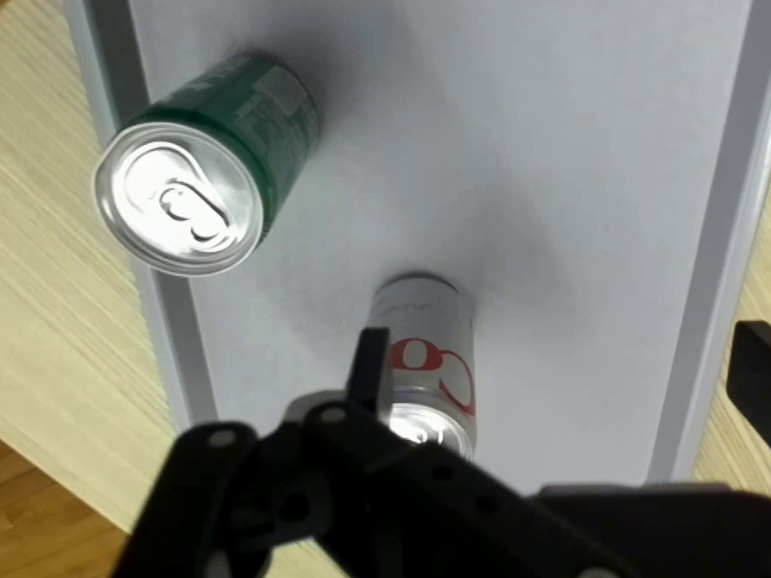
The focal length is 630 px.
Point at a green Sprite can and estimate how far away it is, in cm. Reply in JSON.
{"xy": [265, 122], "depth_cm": 22.0}
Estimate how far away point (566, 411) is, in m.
0.373
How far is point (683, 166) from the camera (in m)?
0.298
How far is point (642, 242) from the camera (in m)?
0.318
